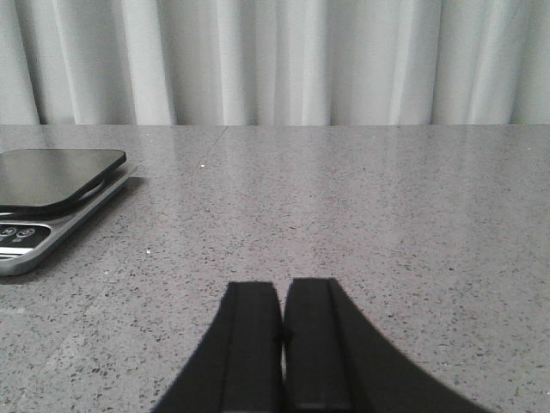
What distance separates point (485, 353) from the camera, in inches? 9.0
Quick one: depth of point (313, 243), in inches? 13.4
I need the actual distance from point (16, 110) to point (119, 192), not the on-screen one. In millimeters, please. 423
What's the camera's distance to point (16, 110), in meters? 0.732
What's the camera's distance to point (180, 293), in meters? 0.283
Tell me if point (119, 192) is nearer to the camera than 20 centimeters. No.
